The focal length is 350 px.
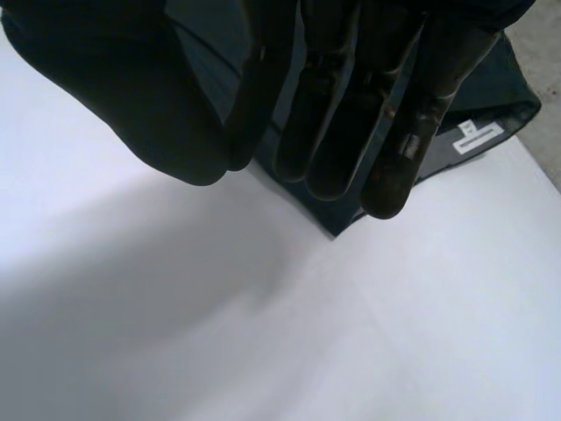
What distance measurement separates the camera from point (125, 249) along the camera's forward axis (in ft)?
0.592

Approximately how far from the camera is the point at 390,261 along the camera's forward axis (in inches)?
10.83

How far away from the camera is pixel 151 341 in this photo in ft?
0.554

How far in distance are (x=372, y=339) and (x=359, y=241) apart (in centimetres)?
7.2

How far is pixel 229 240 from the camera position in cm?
21.0

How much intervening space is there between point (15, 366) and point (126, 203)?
0.088m

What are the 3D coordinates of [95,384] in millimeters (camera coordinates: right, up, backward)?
(-80, -78, -151)

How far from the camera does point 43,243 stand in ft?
0.540

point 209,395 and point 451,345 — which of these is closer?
point 209,395

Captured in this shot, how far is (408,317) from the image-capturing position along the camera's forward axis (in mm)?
257

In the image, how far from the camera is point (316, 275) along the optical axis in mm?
231

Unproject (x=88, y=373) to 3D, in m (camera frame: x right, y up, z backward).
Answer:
(-0.084, -0.073, -0.152)

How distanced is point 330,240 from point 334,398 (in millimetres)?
102

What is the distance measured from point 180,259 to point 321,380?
10.7cm

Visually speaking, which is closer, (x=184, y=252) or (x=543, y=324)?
(x=184, y=252)

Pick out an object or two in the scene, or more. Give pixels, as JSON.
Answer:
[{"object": "cloth", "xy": [205, 63]}, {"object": "label", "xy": [478, 137]}]

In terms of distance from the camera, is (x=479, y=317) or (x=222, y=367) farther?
(x=479, y=317)

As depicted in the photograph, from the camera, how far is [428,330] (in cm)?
26.1
